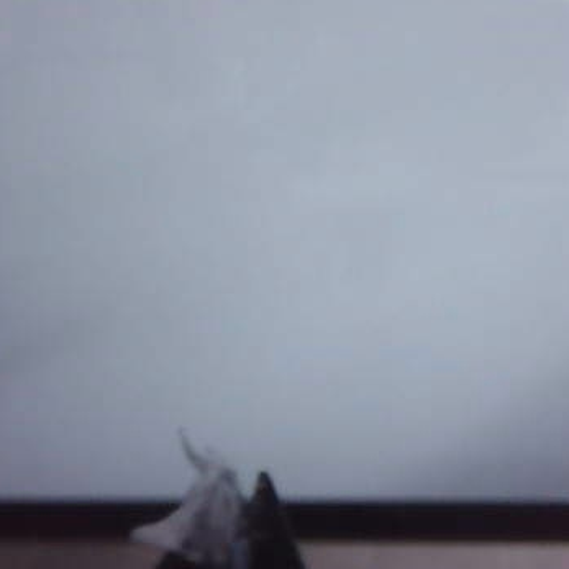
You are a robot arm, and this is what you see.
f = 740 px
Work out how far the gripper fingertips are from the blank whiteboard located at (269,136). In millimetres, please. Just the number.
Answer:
381
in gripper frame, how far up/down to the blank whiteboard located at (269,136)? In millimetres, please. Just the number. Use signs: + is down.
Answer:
110
